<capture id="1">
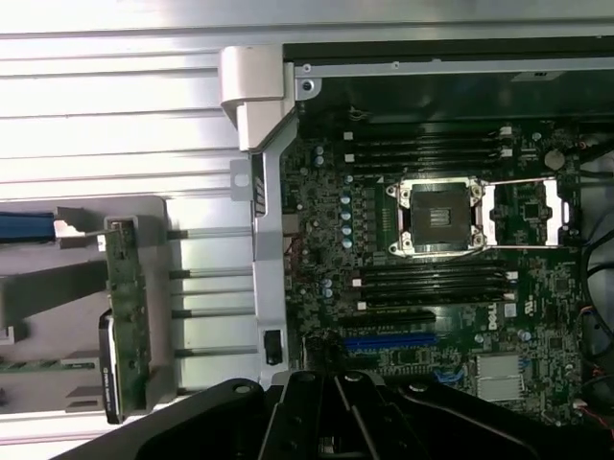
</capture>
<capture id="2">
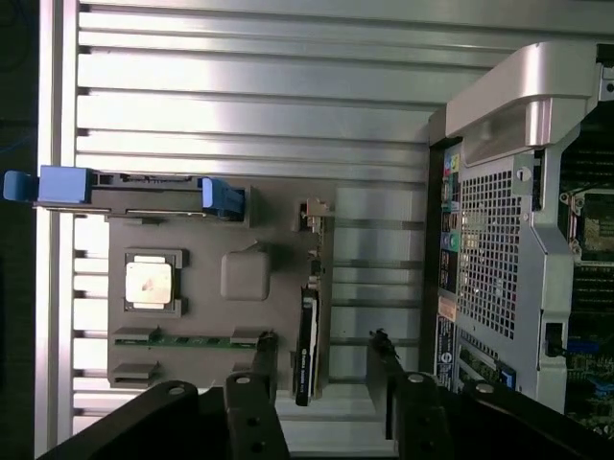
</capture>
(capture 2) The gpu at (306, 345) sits 29.8 cm from the camera.
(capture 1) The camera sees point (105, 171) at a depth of 37.1 cm.
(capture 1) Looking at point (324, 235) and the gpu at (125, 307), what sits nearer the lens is the gpu at (125, 307).
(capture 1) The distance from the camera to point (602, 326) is 35.8 cm.
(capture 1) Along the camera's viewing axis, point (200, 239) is 37.7 cm out.
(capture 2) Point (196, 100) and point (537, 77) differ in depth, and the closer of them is point (537, 77).
